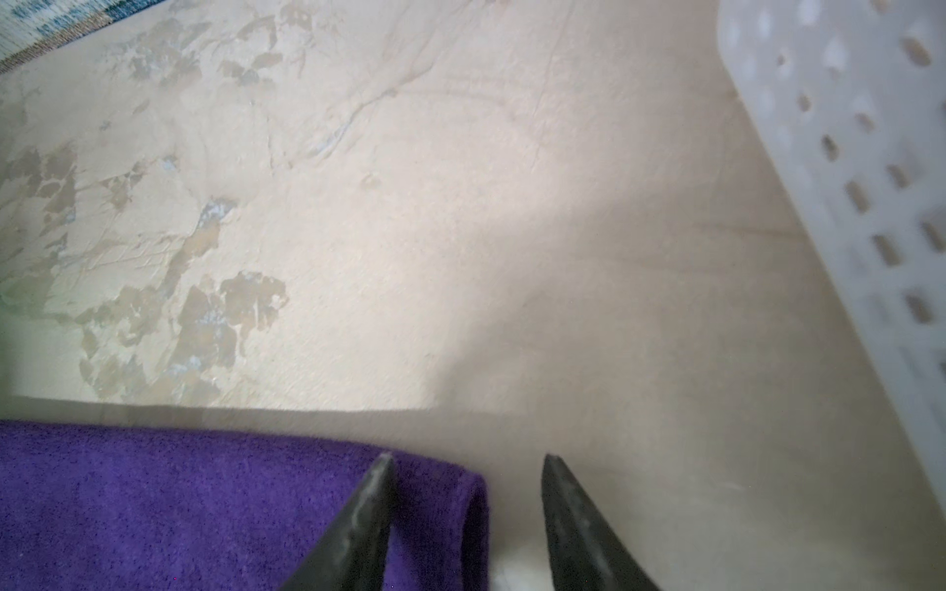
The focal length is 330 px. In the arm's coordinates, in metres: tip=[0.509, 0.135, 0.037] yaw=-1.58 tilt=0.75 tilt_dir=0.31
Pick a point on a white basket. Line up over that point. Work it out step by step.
White basket: at (835, 68)
Where the gripper would land: (469, 476)
Offset right in the image ≈ 0.080 m
Offset up in the image ≈ 0.078 m
Image right, in the arm's axes = (cos(yaw), sin(yaw)) = (cos(-1.58), sin(-1.58)) = (-0.009, -1.000)
Image up, in the arm's axes = (-sin(yaw), cos(yaw)) = (1.000, -0.009)
Move = offset right × image right + offset up × image up = 0.080 × (-0.009, -1.000) + 0.078 × (1.000, -0.009) = (0.077, -0.081) m
New position = tip + move = (0.509, 0.135) + (0.077, -0.081) = (0.586, 0.054) m
Distance to move = √(0.077² + (-0.081)²) = 0.112 m
Lined up to begin with (within 0.02 m)? 0.112 ≥ 0.02, so no
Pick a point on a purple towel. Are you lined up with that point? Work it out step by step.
Purple towel: at (129, 508)
Where the gripper would land: (469, 476)
Offset right in the image ≈ -0.147 m
Offset up in the image ≈ -0.021 m
Image right, in the arm's axes = (cos(yaw), sin(yaw)) = (cos(-1.58), sin(-1.58)) = (-0.009, -1.000)
Image up, in the arm's axes = (-sin(yaw), cos(yaw)) = (1.000, -0.009)
Move = offset right × image right + offset up × image up = -0.147 × (-0.009, -1.000) + (-0.021) × (1.000, -0.009) = (-0.020, 0.147) m
New position = tip + move = (0.509, 0.135) + (-0.020, 0.147) = (0.489, 0.282) m
Distance to move = √((-0.020)² + 0.147²) = 0.148 m
Lined up (within 0.02 m)? 0.148 ≥ 0.02, so no
